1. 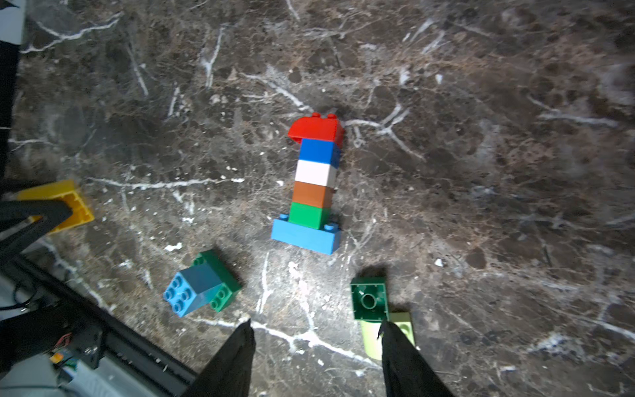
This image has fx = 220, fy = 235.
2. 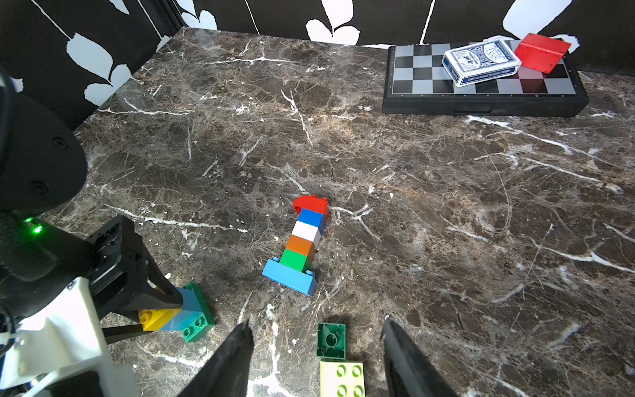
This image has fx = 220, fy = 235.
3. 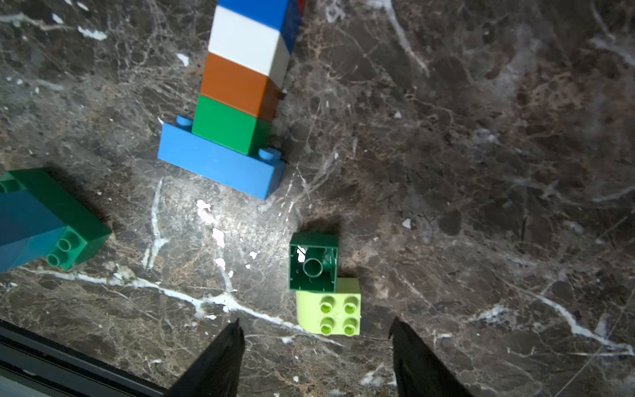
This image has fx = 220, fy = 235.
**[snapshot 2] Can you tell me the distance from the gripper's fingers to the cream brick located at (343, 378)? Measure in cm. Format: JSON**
{"answer_cm": 18.5}

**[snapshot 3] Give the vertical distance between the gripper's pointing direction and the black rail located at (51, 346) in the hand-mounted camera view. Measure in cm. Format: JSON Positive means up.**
{"up_cm": -11.3}

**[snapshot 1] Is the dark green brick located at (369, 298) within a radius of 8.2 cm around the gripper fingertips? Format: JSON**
{"answer": false}

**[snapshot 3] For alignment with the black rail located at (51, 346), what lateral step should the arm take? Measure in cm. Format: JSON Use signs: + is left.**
{"left_cm": 24.3}

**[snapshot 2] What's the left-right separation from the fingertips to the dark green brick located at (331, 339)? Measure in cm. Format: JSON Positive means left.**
{"left_cm": -1.7}

